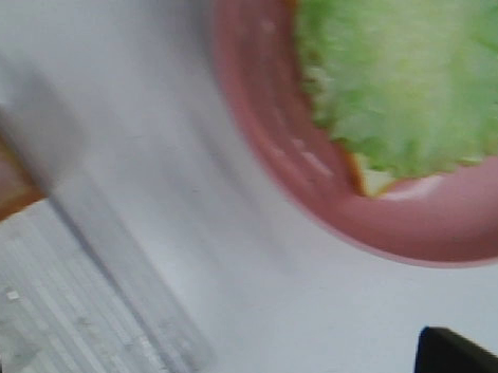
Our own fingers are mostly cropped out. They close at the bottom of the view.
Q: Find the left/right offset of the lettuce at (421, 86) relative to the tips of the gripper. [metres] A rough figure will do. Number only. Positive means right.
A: 0.10
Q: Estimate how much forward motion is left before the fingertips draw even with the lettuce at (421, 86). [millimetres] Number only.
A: 147
